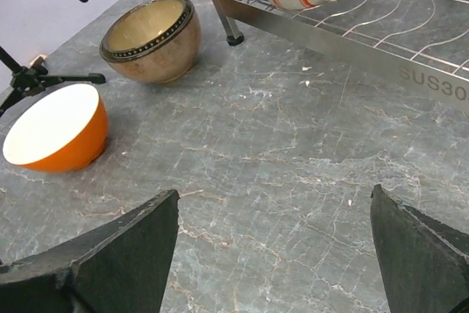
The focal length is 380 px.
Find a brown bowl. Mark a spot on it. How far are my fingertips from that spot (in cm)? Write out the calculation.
Where the fingertips would meet: at (273, 197), depth ≈ 15.0 cm
Brown bowl: at (149, 47), depth ≈ 42.7 cm
Forward = object depth - fingertip depth = 42.7 - 15.0 = 27.7 cm
Right of the fingertips ≈ -14.4 cm
Down from the fingertips ≈ -13.8 cm
Straight-line distance = √(forward² + right² + down²) = √(27.7² + (-14.4)² + (-13.8)²) = 34.1 cm
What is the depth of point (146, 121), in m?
0.46
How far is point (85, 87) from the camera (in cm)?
44.0
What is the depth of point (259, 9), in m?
0.39
